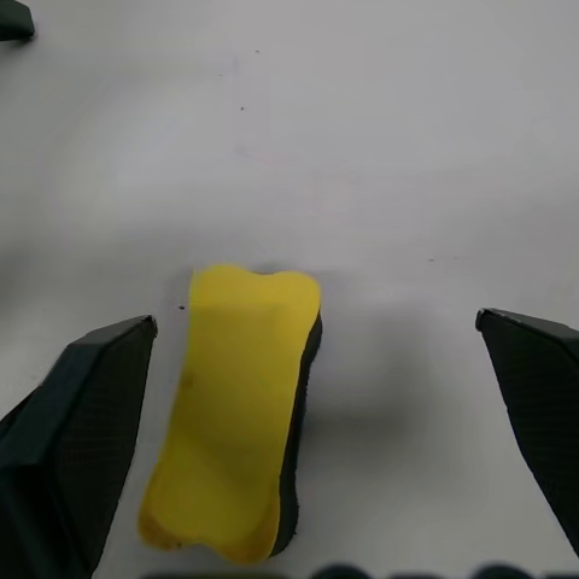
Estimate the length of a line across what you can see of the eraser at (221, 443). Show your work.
Real size: about 6.3 cm
Edges: (208, 546), (244, 269)
Apparent size = sqrt((244 - 208)^2 + (546 - 269)^2) = 279 px
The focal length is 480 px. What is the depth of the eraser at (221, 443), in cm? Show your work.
Depth = focal length * real size / apparent size = 480 * 6.3 / 279 = 10.8 cm
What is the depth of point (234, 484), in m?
0.100
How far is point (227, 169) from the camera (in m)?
0.158
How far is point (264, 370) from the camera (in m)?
0.110
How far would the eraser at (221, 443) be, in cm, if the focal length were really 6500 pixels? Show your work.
Depth = focal length * real size / apparent size = 6500 * 6.3 / 279 = 146.8 cm
